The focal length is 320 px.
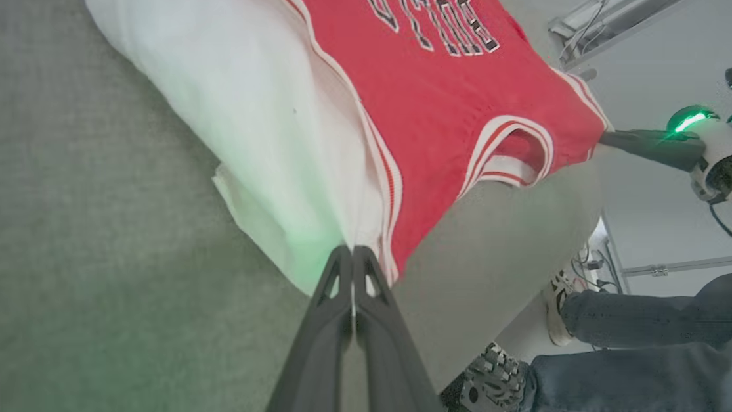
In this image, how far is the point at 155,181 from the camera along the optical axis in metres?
0.125

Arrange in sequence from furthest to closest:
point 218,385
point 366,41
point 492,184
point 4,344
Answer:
point 492,184
point 366,41
point 218,385
point 4,344

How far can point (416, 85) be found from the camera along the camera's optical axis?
216 mm

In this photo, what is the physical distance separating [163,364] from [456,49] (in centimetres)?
27.9

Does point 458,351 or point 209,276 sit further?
point 458,351

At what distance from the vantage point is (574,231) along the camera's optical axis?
38.8 cm

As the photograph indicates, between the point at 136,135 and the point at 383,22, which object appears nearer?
the point at 136,135

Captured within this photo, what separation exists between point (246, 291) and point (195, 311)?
2.2cm

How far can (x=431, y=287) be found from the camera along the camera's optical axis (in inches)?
8.63

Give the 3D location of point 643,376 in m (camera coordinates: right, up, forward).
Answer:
(0.491, -0.302, 0.566)

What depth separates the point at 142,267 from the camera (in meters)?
0.120

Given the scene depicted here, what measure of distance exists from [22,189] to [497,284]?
288 mm

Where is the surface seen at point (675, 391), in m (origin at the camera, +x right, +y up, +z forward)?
(0.512, -0.308, 0.522)

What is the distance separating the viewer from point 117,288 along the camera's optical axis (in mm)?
115

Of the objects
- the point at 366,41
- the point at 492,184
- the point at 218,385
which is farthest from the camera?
the point at 492,184

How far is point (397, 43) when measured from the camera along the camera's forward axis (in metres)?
0.219

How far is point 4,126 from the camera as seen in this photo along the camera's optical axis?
0.100m

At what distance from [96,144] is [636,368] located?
0.817 m

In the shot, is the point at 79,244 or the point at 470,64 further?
the point at 470,64

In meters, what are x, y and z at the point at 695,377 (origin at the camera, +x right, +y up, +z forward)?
(0.539, -0.281, 0.513)

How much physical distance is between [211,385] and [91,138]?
0.109 meters

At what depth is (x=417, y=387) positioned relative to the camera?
63 mm
